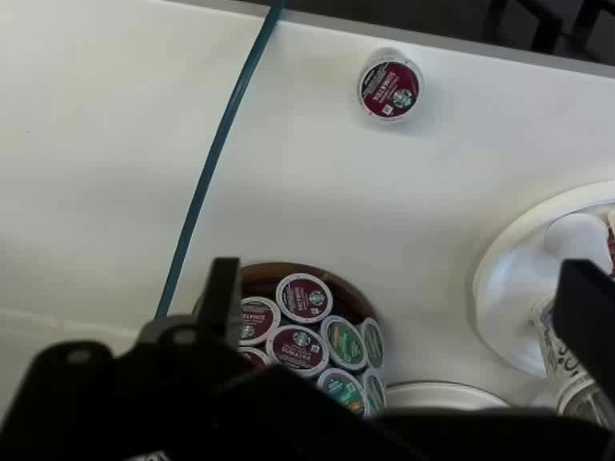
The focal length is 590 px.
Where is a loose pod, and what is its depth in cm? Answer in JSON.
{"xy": [391, 89], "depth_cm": 41.8}
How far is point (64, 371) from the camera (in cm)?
10.2
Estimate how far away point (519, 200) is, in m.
0.468
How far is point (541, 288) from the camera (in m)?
0.499
